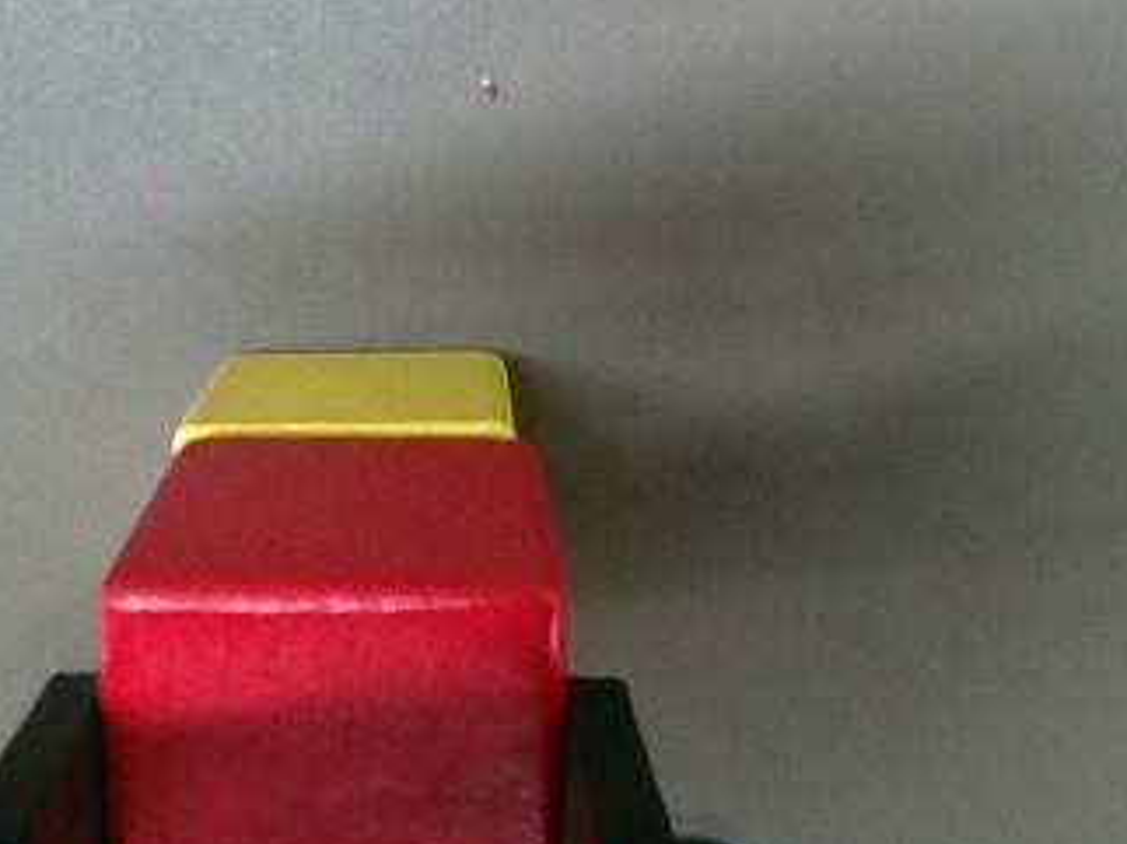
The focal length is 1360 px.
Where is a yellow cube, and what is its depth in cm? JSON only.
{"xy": [344, 397], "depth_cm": 20.6}
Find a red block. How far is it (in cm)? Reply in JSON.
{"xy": [334, 712], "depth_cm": 14.2}
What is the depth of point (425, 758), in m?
0.14
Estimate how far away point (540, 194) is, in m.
0.23
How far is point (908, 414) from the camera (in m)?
0.23
